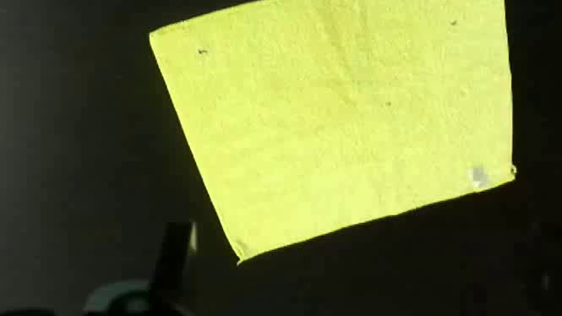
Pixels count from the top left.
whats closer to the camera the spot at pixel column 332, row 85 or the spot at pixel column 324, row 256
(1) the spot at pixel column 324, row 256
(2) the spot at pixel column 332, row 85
2
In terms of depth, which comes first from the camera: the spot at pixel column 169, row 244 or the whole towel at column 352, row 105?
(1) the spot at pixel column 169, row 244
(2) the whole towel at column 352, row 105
1
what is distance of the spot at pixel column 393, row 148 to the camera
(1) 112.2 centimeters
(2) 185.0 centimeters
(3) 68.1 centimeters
3
